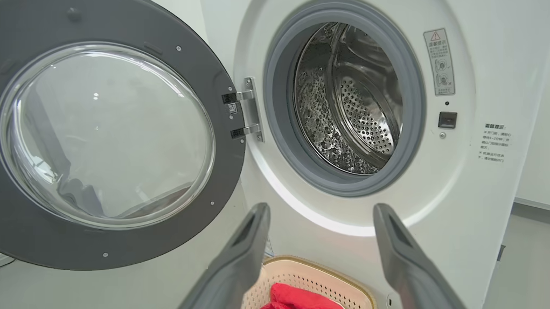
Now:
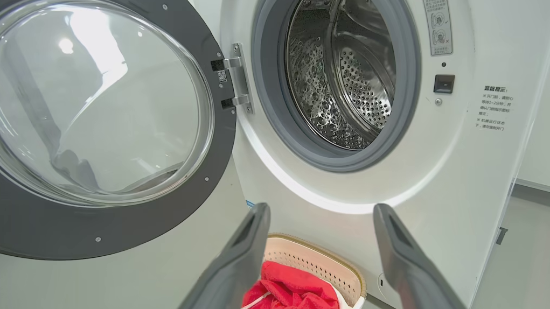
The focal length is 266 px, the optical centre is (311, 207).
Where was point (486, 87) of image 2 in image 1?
[486, 125]
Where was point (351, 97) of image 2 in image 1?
[351, 122]
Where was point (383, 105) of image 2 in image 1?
[383, 130]
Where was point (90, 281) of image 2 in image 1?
[96, 306]
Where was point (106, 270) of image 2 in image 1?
[112, 294]
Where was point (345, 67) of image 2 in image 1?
[345, 94]
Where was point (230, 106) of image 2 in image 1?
[241, 135]
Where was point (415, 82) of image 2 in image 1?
[420, 118]
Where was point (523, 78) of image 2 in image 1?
[520, 118]
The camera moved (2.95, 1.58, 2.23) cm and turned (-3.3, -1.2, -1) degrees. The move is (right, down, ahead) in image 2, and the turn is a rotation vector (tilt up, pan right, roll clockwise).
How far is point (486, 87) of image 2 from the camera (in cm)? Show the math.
Match in image 1: (486, 125)
Lens distortion: small
With the camera's turn undone = (486, 125) rotated by (3.3, 1.2, 1) degrees = (499, 110)
Parallax in y = 110 - 87 = 23 px
Pixels from centre = 110 - 207 = -97 px
Depth = (focal length * move down - pixels from centre * move ahead) / parallax = (266 * 1.58 - (-97) * 2.23) / 23 = (420.28 - (-216.31)) / 23 = 636.59 / 23 = 27.7 cm
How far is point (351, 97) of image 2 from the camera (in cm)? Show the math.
Match in image 1: (351, 122)
Lens distortion: small
With the camera's turn undone = (351, 122) rotated by (3.3, 1.2, 1) degrees = (359, 105)
Parallax in x = 359 - 351 = 8 px, too small to triangulate
Depth ≈ 78.0 cm
